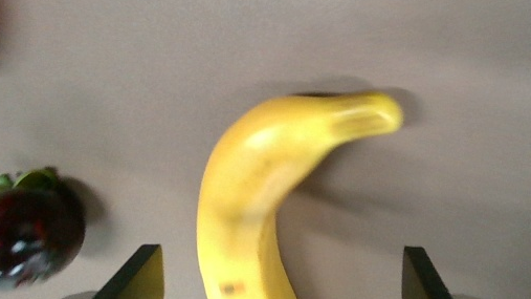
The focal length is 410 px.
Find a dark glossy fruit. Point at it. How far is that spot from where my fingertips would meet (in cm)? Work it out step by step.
Where the fingertips would meet: at (282, 268), depth ≈ 16.4 cm
Dark glossy fruit: at (22, 230), depth ≈ 21.6 cm
Forward = object depth − fingertip depth = 21.6 − 16.4 = 5.2 cm
Right of the fingertips ≈ -14.3 cm
Down from the fingertips ≈ 0.0 cm
Total distance = √(forward² + right² + down²) = √(5.2² + (-14.3)² + 0.0²) = 15.2 cm
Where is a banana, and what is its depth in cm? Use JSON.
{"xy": [253, 206], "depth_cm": 17.0}
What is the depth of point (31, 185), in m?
0.237
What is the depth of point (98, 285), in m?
0.276
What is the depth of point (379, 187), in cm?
18.8
